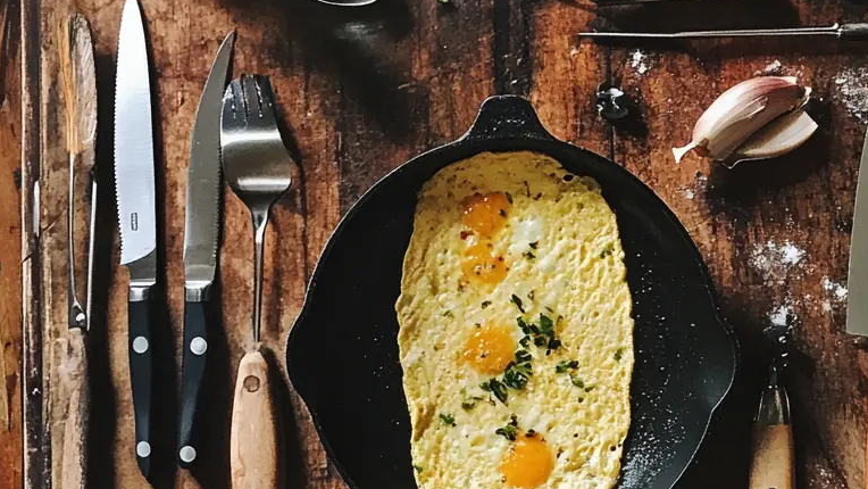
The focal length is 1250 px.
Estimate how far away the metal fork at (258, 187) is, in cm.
59.6
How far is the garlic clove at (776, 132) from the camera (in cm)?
58.6
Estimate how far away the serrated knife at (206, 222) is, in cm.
59.8
